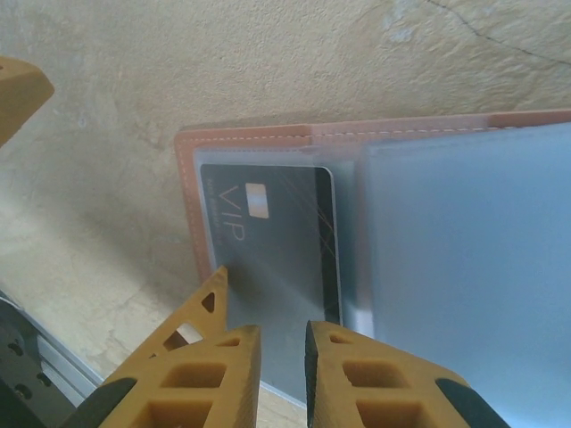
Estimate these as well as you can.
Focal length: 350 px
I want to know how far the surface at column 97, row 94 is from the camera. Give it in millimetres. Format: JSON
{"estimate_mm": 149}
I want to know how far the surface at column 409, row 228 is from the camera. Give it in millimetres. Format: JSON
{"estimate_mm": 90}
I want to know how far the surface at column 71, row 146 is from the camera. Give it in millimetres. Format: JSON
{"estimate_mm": 171}
